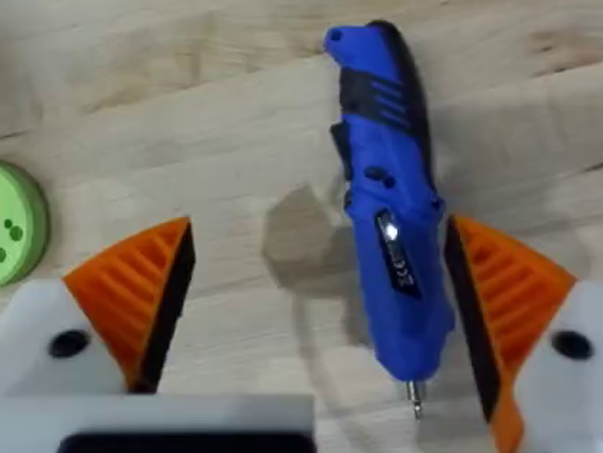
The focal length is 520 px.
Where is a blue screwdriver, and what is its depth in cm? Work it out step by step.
Location: (380, 133)
Edge pixels: (362, 26), (425, 381)
Apparent size = √((425 - 362)² + (381 - 26)²) = 361 px
True size ≈ 19.8 cm
Distance from the camera = focal length × true size / apparent size = 520 × 19.8 / 361 = 28.5 cm
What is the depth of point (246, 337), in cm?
33.9
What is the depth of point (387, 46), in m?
0.288
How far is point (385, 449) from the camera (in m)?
0.324
